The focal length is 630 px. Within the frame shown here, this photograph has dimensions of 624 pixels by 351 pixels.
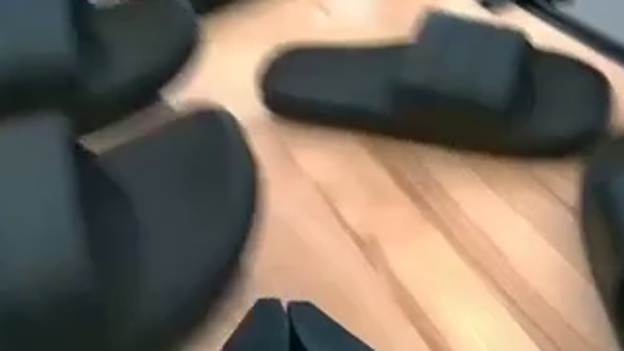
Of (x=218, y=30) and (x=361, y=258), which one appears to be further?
(x=218, y=30)

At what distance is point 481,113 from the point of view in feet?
1.405

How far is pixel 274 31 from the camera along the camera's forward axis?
2.034 feet

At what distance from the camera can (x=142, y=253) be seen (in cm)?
20.7

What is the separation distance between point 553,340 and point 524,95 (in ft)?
0.555

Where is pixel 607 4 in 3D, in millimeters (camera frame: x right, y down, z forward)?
(834, -485, 1948)

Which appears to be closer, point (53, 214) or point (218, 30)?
point (53, 214)

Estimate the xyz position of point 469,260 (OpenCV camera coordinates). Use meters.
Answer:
(0.092, 0.051, 0.386)

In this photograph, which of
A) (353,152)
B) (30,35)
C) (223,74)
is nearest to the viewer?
(30,35)

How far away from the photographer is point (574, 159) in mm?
427

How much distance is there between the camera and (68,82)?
0.981 ft

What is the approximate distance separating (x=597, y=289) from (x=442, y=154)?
0.473ft

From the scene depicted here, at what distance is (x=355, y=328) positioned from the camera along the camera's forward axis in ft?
1.203

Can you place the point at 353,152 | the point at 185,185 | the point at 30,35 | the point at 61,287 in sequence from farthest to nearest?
1. the point at 353,152
2. the point at 30,35
3. the point at 185,185
4. the point at 61,287

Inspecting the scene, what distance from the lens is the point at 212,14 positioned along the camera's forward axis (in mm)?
674

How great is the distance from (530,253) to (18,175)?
0.957 feet

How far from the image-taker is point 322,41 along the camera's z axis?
591 mm

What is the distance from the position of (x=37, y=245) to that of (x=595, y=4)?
205.3 cm

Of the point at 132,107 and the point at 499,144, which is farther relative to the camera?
the point at 499,144

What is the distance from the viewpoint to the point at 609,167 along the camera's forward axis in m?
0.363

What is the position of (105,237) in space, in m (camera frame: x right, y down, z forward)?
(-0.068, 0.020, 0.198)

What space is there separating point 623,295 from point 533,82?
0.186 meters

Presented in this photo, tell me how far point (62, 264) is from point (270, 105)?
0.344 m
